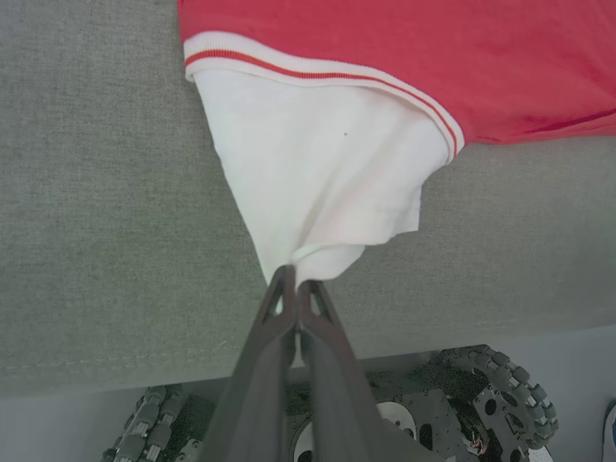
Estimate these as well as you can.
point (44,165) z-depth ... 14.0 centimeters.
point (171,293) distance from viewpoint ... 16.2 centimeters.
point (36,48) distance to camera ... 13.7 centimeters.
